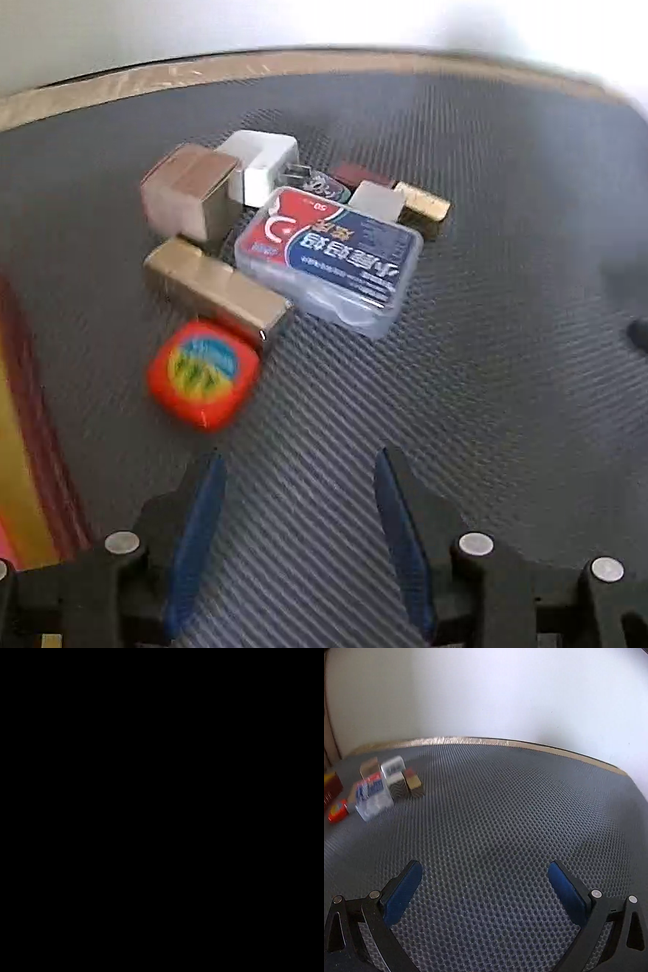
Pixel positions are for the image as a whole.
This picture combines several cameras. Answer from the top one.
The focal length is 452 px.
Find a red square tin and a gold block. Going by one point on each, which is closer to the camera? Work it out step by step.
Red square tin: pixel (204, 374), depth ≈ 20.9 cm
Gold block: pixel (424, 207), depth ≈ 27.2 cm
Depths: 20.9 < 27.2
Answer: red square tin
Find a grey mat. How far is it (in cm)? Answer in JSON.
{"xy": [490, 306], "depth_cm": 26.5}
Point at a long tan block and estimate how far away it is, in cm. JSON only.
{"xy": [218, 288], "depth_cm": 23.4}
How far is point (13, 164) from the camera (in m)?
0.313
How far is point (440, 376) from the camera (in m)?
0.237
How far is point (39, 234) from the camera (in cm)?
27.2
